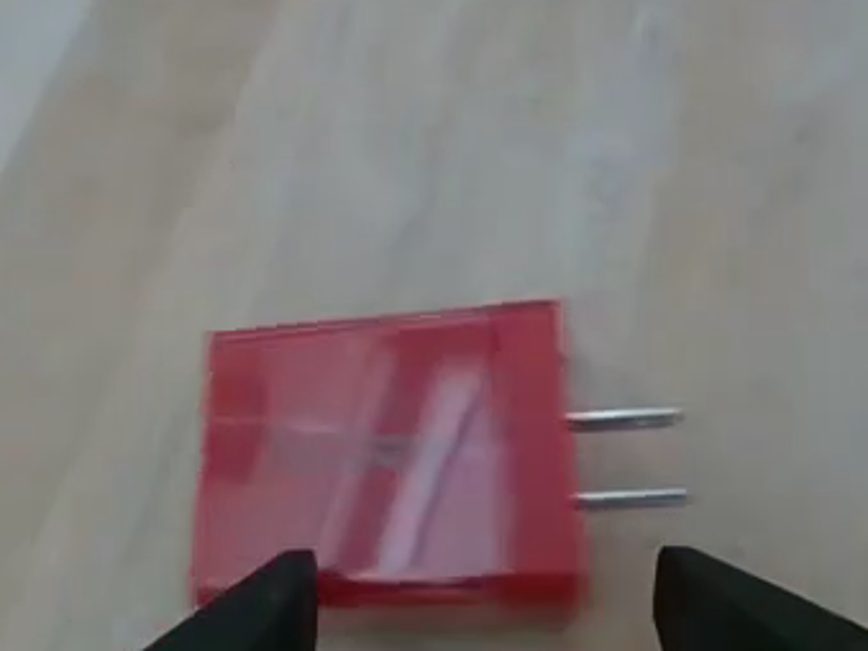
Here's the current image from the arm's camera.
Relative to the gripper, the red plug adapter @ (390,444) is on the left.
